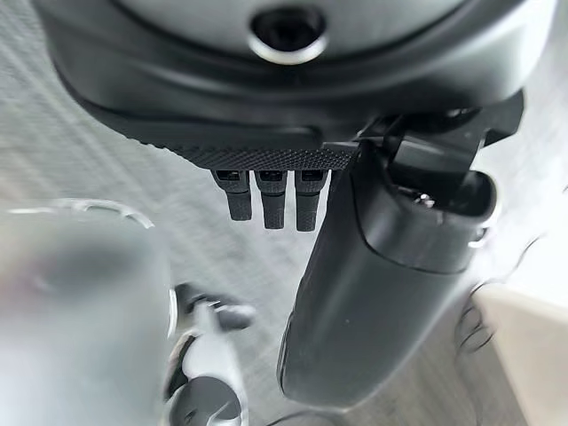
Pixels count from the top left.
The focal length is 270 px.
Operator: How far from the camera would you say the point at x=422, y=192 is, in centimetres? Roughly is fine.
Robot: Roughly 6 centimetres.
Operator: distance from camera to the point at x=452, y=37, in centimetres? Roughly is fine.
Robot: Looks like 4 centimetres.
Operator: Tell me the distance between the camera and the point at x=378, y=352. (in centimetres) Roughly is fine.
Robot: The depth is 8 centimetres.
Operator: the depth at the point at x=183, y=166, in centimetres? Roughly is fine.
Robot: Around 55 centimetres.
